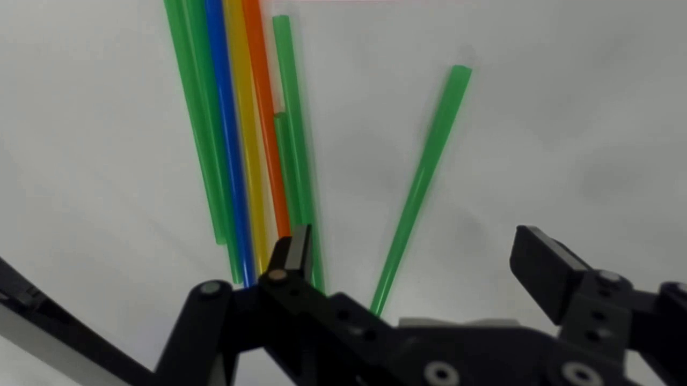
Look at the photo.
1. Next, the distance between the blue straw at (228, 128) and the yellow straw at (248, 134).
They're about 0.011 m apart.
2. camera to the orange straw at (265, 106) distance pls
0.187 m, roughly.
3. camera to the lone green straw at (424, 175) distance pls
0.186 m.
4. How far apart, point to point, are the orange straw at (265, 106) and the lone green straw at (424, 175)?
About 0.088 m.
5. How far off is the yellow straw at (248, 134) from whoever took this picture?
Approximately 0.200 m.
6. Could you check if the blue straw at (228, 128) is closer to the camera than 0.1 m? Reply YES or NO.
NO
